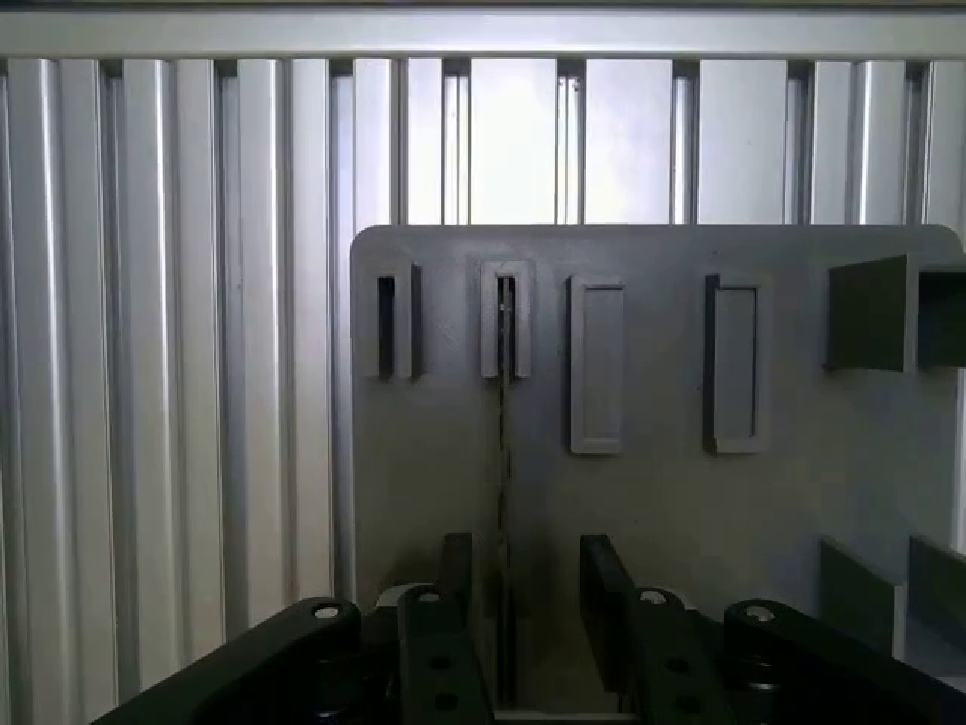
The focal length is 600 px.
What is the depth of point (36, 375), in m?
0.211
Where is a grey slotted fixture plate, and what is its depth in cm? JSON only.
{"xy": [722, 527], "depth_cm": 20.3}
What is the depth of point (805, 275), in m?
0.199
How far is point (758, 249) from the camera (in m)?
0.198
